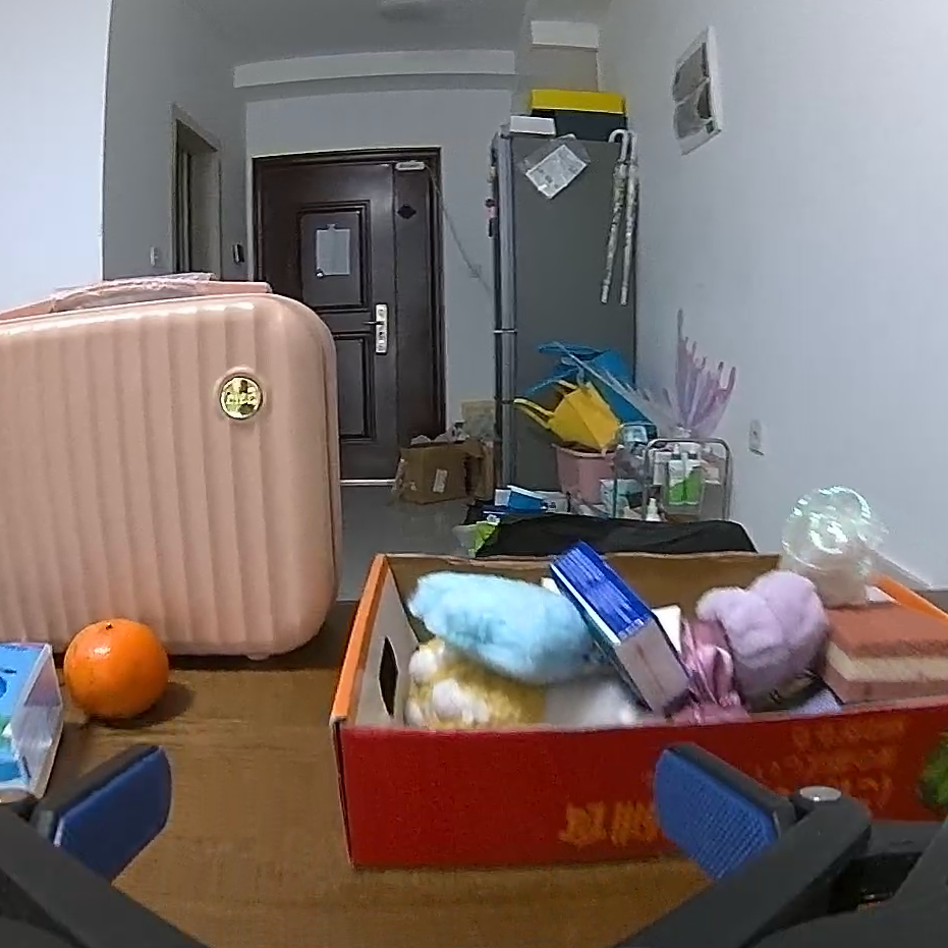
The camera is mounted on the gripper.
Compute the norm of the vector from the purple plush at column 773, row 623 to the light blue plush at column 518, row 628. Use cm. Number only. 13.3
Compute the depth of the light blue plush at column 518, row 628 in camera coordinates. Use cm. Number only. 31.7
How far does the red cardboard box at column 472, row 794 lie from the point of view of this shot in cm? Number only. 28.3
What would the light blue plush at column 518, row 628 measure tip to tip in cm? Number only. 8.9
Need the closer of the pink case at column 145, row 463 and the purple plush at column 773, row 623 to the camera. purple plush
